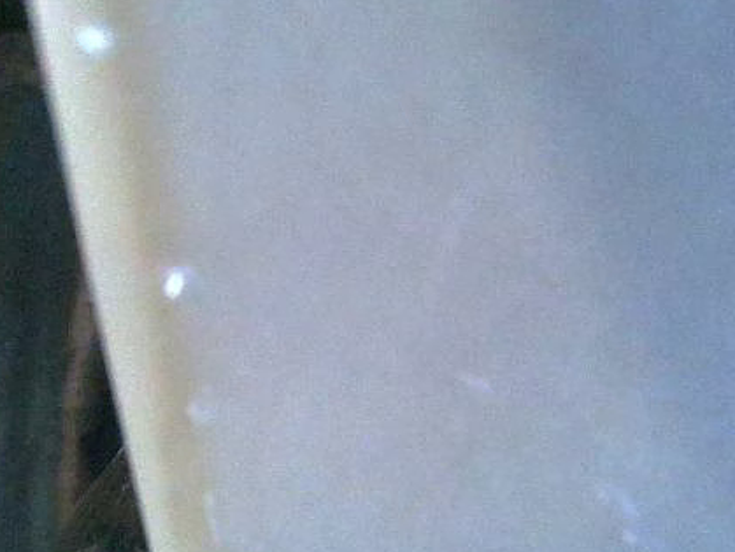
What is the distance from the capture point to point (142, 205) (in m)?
0.11

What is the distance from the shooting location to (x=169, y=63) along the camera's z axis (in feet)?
0.38

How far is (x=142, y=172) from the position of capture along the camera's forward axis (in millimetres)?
108

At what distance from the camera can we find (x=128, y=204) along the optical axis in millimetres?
111

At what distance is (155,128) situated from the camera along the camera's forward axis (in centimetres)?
10.6

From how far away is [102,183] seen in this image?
0.373 feet

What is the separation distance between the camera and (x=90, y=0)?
0.11 m

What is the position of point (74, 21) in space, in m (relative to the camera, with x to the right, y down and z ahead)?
(-0.046, -0.040, 0.109)

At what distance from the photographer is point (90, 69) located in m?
0.11

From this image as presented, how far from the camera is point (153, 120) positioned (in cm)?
10.6
